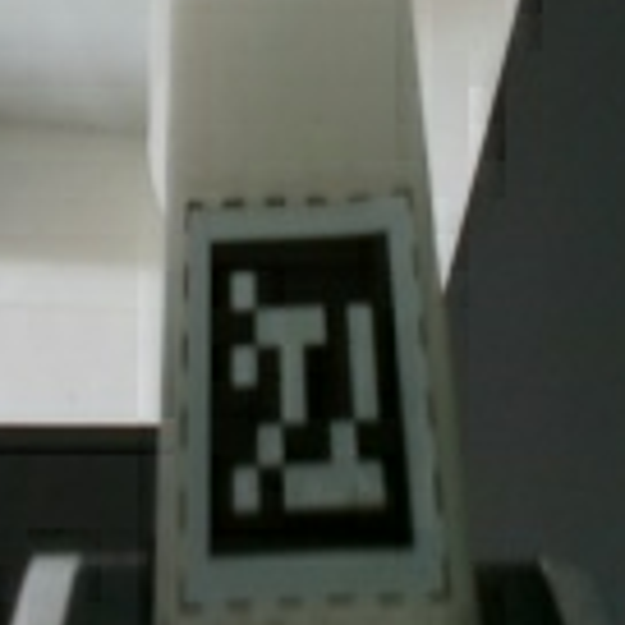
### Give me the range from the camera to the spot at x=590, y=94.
About 17.7 cm.

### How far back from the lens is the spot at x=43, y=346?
Around 14.3 cm.

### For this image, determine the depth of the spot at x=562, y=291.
I'd estimate 20.5 cm.

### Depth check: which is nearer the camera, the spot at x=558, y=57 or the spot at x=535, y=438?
I'd say the spot at x=558, y=57.

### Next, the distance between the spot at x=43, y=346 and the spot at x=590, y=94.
Roughly 12.9 cm in a straight line.

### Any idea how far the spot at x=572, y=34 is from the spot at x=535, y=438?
Somewhere around 8.4 cm.

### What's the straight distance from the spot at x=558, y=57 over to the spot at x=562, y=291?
My estimate is 4.6 cm.

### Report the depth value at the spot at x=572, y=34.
Roughly 16.9 cm from the viewpoint.

